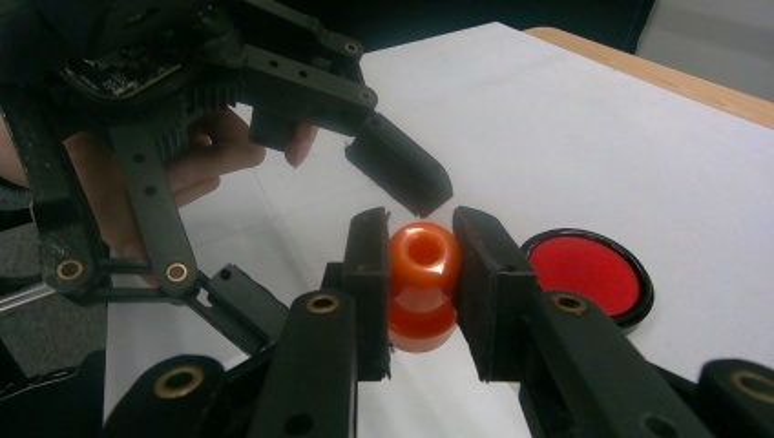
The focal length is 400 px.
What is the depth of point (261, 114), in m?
0.16
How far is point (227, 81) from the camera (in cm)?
13.4
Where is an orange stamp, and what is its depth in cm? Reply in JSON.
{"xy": [422, 274], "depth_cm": 9.1}
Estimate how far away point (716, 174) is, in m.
0.29
